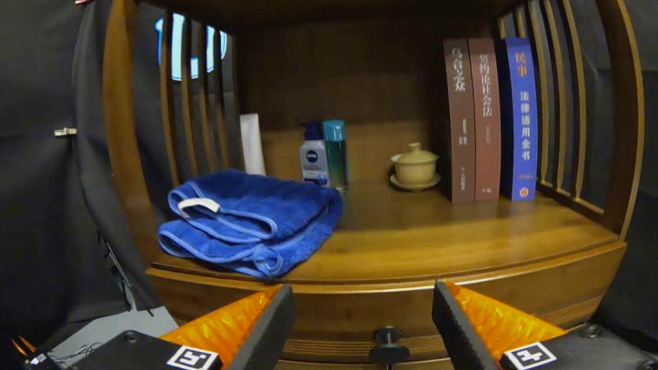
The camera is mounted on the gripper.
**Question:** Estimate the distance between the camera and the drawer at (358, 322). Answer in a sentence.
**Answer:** Judging by eye, the drawer at (358, 322) is 0.251 m from the camera.

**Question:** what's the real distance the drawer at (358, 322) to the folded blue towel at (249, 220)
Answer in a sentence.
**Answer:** A straight line from the drawer at (358, 322) to the folded blue towel at (249, 220) would be 0.159 m long.

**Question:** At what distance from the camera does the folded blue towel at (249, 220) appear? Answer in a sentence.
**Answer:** In this image, the depth of the folded blue towel at (249, 220) is roughly 0.304 m.

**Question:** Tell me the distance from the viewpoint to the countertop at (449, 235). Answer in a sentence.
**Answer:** The countertop at (449, 235) has a depth from the camera of 0.314 m.

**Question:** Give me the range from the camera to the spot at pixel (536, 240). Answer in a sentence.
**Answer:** Measured from the camera, the spot at pixel (536, 240) is 0.255 m away.

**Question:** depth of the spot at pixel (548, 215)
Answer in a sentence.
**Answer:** The spot at pixel (548, 215) is at a depth of 0.301 m.

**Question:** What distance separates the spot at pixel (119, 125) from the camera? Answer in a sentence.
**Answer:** The camera is separated from the spot at pixel (119, 125) by 0.252 m.

